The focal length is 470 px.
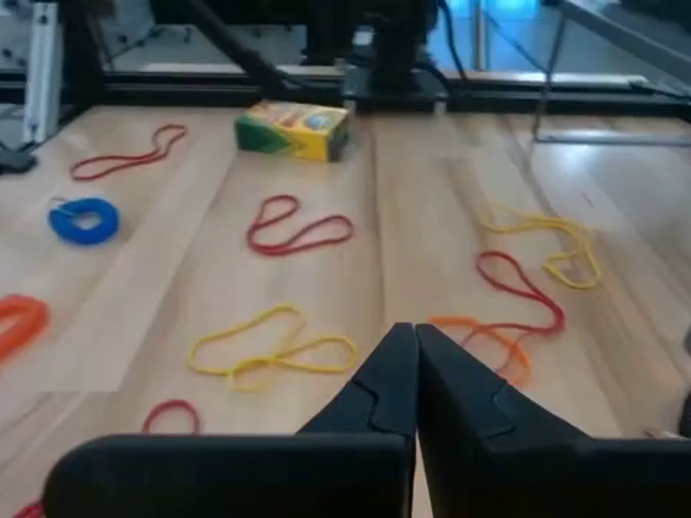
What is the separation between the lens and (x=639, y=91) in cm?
57.5

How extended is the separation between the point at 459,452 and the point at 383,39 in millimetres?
547

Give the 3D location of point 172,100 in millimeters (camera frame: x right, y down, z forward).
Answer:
(-205, -190, 573)

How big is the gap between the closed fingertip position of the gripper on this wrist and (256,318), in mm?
188

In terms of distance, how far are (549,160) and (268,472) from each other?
0.489 meters

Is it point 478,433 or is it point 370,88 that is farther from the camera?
point 370,88

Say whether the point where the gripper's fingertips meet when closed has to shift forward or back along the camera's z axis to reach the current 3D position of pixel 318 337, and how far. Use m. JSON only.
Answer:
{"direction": "forward", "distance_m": 0.161}

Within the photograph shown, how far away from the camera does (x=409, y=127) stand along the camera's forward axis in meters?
0.523

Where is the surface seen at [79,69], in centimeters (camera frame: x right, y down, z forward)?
(-30.1, -21.6, 55.2)

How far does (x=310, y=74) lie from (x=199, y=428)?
20.31 inches

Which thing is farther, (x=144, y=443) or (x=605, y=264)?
(x=605, y=264)

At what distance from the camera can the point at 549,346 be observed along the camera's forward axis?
261mm

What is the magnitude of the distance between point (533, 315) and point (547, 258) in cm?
6.6

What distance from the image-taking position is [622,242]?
34.3 centimetres

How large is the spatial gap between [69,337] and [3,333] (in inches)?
1.30

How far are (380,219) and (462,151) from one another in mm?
160

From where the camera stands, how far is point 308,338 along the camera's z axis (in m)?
0.269

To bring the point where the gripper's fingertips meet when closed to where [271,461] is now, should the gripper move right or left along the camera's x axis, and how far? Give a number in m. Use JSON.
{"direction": "left", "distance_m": 0.023}

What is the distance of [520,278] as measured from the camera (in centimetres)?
30.9

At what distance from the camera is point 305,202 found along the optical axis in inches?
15.43

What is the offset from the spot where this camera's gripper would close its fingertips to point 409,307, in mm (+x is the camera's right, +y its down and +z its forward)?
(23, 10, 181)

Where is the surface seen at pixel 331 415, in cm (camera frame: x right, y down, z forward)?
(-0.2, 2.1, 6.4)

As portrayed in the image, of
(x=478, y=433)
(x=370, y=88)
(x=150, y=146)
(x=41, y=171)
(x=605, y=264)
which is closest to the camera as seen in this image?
(x=478, y=433)

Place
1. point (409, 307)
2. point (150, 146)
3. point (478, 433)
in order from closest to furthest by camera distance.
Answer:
1. point (478, 433)
2. point (409, 307)
3. point (150, 146)

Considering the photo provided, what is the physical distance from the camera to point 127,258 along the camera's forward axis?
1.094 feet

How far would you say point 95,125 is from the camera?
52.6cm

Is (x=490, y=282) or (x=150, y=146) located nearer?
(x=490, y=282)
